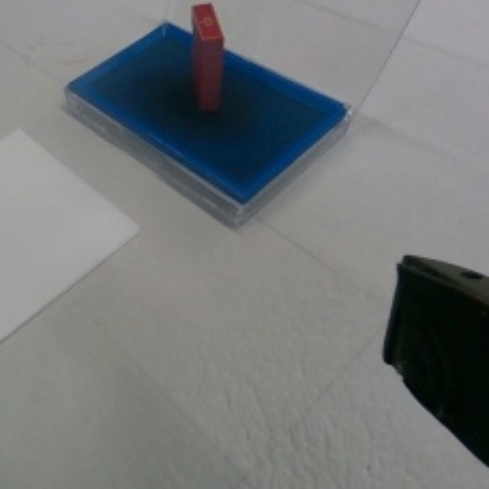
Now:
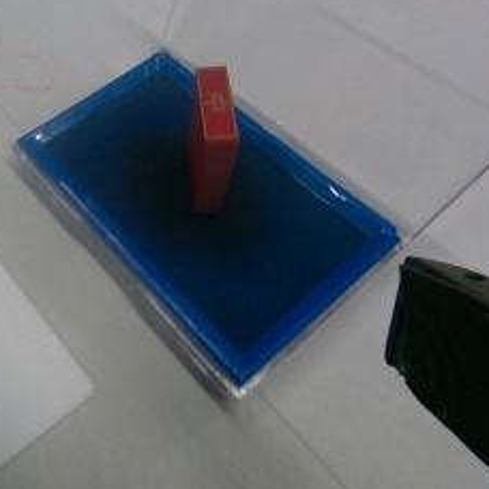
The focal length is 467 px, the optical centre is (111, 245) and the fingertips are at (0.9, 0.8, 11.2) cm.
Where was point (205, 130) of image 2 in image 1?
[201, 35]
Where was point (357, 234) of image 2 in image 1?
[314, 112]
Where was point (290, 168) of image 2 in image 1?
[263, 79]
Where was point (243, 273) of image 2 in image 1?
[238, 141]
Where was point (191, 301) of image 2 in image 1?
[204, 160]
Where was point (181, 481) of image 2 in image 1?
[209, 274]
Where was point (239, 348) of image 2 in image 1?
[240, 181]
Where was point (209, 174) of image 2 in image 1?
[207, 71]
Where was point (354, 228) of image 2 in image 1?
[312, 108]
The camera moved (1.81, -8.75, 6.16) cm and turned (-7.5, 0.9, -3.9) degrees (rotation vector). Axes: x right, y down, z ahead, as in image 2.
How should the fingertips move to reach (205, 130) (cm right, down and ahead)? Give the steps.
In image 1: (201, 35)
Lens distortion: small
With the camera's turn undone = (201, 35) rotated by (7.5, -0.9, 3.9) degrees = (217, -36)
Parallax in y = -36 - 130 = -166 px
Pixels from centre = -36 - 245 = -281 px
Depth = (focal length · move down - pixels from centre · move ahead) / parallax = (467 · (-8.75) - (-281) · 6.16) / (-166) = (-4086.25 - (-1730.96)) / (-166) = -2355.29 / (-166) = 14.2 cm
Right of the camera = (x - centre x) · depth / focal length = (205 - 111) · 14.2 / 467 = 2.9 cm
Down from the camera = (y - centre y) · depth / focal length = (130 - 245) · 14.2 / 467 = -3.5 cm
Offset = (right, down, depth) - fingertips = (2.9, -3.5, 14.2) - (0.9, 0.8, 11.2) = (2.0, -4.3, 3.0) cm
Would closing now pinch that exact spot? no
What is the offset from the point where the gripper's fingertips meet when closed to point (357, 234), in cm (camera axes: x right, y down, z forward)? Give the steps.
In image 1: (314, 112)
Lens distortion: small
With the camera's turn undone = (314, 112) rotated by (7.5, -0.9, 3.9) degrees = (325, 59)
Parallax in y = 59 - 234 = -175 px
Pixels from centre = 59 - 245 = -186 px
Depth = (focal length · move down - pixels from centre · move ahead) / parallax = (467 · (-8.75) - (-186) · 6.16) / (-175) = (-4086.25 - (-1145.76)) / (-175) = -2940.49 / (-175) = 16.8 cm
Right of the camera = (x - centre x) · depth / focal length = (357 - 111) · 16.8 / 467 = 8.8 cm
Down from the camera = (y - centre y) · depth / focal length = (234 - 245) · 16.8 / 467 = -0.4 cm
Offset = (right, down, depth) - fingertips = (8.8, -0.4, 16.8) - (0.9, 0.8, 11.2) = (7.9, -1.2, 5.6) cm
Would closing now pinch that exact spot? no
